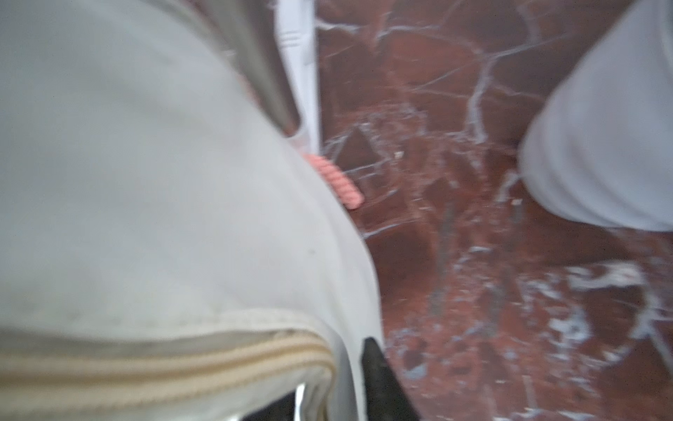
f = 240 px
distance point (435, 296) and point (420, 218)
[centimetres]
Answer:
6.0 cm
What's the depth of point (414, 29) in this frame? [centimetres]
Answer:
23.6 cm
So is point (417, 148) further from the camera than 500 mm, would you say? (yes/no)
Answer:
no
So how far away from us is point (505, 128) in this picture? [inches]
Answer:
8.3 in
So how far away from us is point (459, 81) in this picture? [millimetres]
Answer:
222 mm
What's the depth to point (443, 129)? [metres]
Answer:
0.215 m
